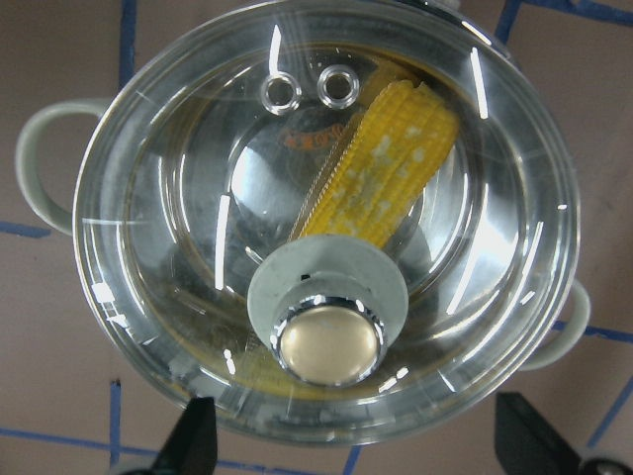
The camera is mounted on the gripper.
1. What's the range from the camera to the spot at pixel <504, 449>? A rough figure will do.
0.14 m
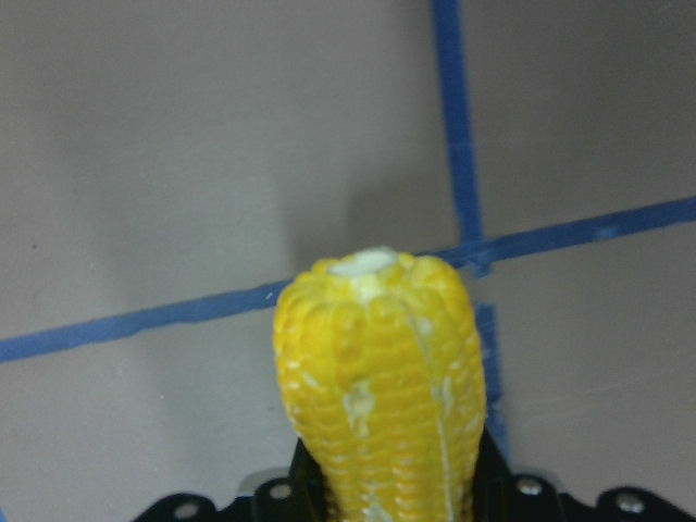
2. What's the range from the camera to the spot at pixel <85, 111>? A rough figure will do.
0.18 m
